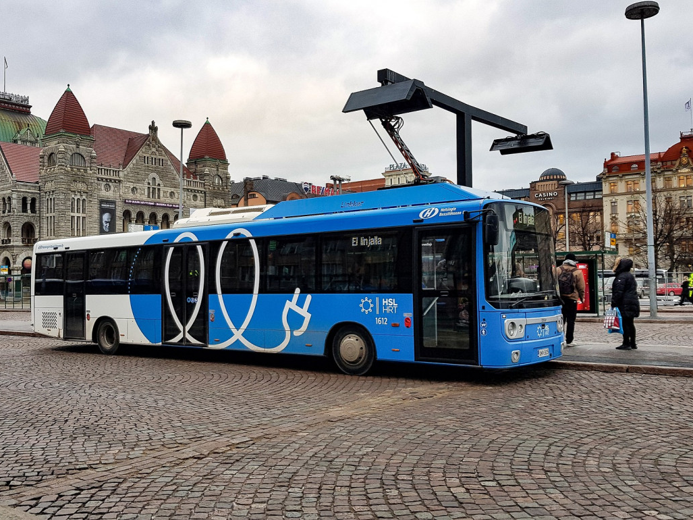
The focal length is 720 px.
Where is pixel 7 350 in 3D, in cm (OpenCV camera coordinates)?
(-840, 223, 1754)

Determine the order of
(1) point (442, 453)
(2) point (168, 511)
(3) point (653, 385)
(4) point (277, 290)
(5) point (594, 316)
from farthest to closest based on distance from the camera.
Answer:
(5) point (594, 316) → (4) point (277, 290) → (3) point (653, 385) → (1) point (442, 453) → (2) point (168, 511)

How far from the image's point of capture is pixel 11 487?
5.36m

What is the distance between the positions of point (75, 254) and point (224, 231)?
202 inches

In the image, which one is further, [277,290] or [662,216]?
[662,216]

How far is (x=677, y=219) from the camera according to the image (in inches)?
2247

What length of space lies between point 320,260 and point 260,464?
261 inches

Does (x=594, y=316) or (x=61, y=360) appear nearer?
(x=61, y=360)

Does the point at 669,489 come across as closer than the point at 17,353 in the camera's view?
Yes

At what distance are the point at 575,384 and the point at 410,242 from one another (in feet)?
10.5

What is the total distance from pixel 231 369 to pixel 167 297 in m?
2.75

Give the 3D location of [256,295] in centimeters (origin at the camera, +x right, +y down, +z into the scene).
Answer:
(-167, 66, 1328)

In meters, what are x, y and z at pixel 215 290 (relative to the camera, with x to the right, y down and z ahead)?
(-2.56, 0.59, 13.97)

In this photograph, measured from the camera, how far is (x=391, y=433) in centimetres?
710

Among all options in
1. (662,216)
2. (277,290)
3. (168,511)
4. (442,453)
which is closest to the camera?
(168,511)

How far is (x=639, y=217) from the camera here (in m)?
70.1

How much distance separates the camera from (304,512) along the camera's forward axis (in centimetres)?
472

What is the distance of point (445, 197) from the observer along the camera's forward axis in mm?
11348

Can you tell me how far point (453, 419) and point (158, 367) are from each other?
7.35 metres

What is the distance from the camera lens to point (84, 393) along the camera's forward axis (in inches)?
392

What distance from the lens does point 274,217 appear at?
44.1 ft

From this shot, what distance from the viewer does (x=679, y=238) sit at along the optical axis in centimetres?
5785

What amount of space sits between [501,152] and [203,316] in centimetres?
824
